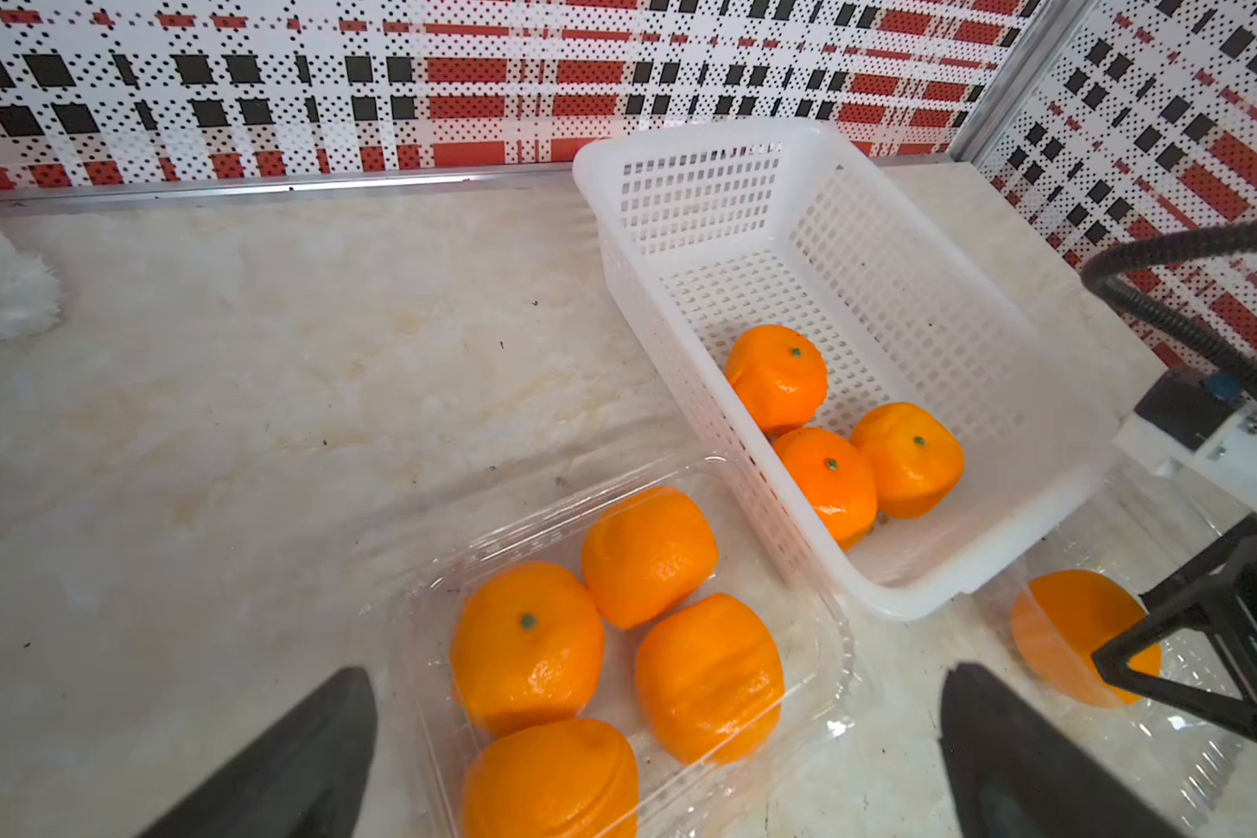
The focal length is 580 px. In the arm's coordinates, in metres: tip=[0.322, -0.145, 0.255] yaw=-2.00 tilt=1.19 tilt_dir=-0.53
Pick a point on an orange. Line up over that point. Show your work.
Orange: at (529, 643)
Where the gripper would land: (549, 817)
Gap right in the image ~ -0.016 m
Gap up in the image ~ 0.061 m
Image right, in the arm's axes = (cos(yaw), sin(yaw)) = (cos(-2.00), sin(-2.00)) = (-0.416, -0.909)
Image up, in the arm's axes = (-sin(yaw), cos(yaw)) = (0.909, -0.416)
Move = gap right * image right + gap up * image up = -0.016 * (-0.416, -0.909) + 0.061 * (0.909, -0.416) = (0.062, -0.011) m
Goal = tip + move = (0.322, -0.145) + (0.062, -0.011) = (0.384, -0.156) m
Distance to move = sqrt(0.062**2 + (-0.011)**2) = 0.063 m
Already lined up (within 0.02 m)? 0.063 >= 0.02, so no
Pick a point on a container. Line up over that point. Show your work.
Container: at (695, 797)
Where the gripper would land: (549, 817)
Gap right in the image ~ 0.080 m
Gap up in the image ~ 0.016 m
Image right, in the arm's axes = (cos(yaw), sin(yaw)) = (cos(-2.00), sin(-2.00)) = (-0.416, -0.909)
Image up, in the arm's axes = (-sin(yaw), cos(yaw)) = (0.909, -0.416)
Move = gap right * image right + gap up * image up = 0.080 * (-0.416, -0.909) + 0.016 * (0.909, -0.416) = (-0.019, -0.079) m
Goal = tip + move = (0.322, -0.145) + (-0.019, -0.079) = (0.303, -0.224) m
Distance to move = sqrt((-0.019)**2 + (-0.079)**2) = 0.081 m
Already lined up (within 0.02 m)? 0.081 >= 0.02, so no
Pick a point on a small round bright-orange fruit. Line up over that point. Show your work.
Small round bright-orange fruit: at (650, 545)
Where the gripper would land: (549, 817)
Gap right in the image ~ 0.038 m
Gap up in the image ~ 0.107 m
Image right, in the arm's axes = (cos(yaw), sin(yaw)) = (cos(-2.00), sin(-2.00)) = (-0.416, -0.909)
Image up, in the arm's axes = (-sin(yaw), cos(yaw)) = (0.909, -0.416)
Move = gap right * image right + gap up * image up = 0.038 * (-0.416, -0.909) + 0.107 * (0.909, -0.416) = (0.081, -0.079) m
Goal = tip + move = (0.322, -0.145) + (0.081, -0.079) = (0.403, -0.224) m
Distance to move = sqrt(0.081**2 + (-0.079)**2) = 0.113 m
Already lined up (within 0.02 m)? 0.113 >= 0.02, so no
